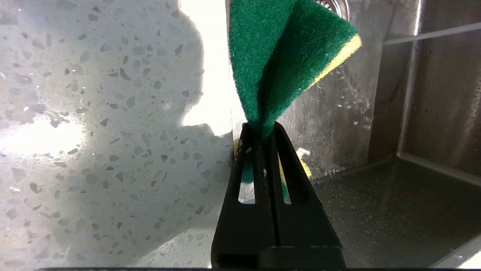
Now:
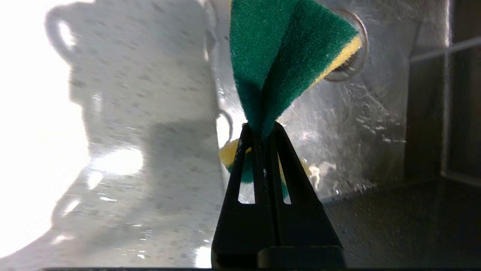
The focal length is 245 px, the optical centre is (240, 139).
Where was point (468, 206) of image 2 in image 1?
[422, 188]
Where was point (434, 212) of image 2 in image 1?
[397, 195]
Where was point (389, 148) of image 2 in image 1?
[358, 133]
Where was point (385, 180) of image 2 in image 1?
[352, 163]
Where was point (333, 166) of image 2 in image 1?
[308, 152]
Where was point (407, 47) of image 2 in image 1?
[383, 30]
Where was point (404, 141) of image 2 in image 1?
[371, 126]
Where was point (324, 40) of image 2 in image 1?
on the gripper
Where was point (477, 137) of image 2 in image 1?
[430, 123]
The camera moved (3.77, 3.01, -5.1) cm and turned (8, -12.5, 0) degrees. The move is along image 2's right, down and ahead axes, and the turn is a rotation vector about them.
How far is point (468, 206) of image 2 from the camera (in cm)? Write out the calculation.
Same point in image 1: (422, 188)
Lens distortion: small
Corrected for the turn = (422, 188) rotated by (-8, 12.5, 0) degrees = (535, 241)
Disparity in x = 535 - 468 = 67 px
Pixels from centre = 535 - 240 = 295 px
Depth = (focal length × move right - pixels from centre × move ahead) / disparity = (245 × 3.77 - 295 × (-5.1)) / 67 = (923.65 - (-1504.5)) / 67 = 2428.15 / 67 = 36.2 cm
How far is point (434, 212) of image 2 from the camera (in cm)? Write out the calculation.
Same point in image 1: (397, 195)
Lens distortion: small
Corrected for the turn = (397, 195) rotated by (-8, 12.5, 0) degrees = (498, 248)
Disparity in x = 498 - 434 = 64 px
Pixels from centre = 498 - 240 = 258 px
Depth = (focal length × move right - pixels from centre × move ahead) / disparity = (245 × 3.77 - 258 × (-5.1)) / 64 = (923.65 - (-1315.8)) / 64 = 2239.45 / 64 = 35.0 cm
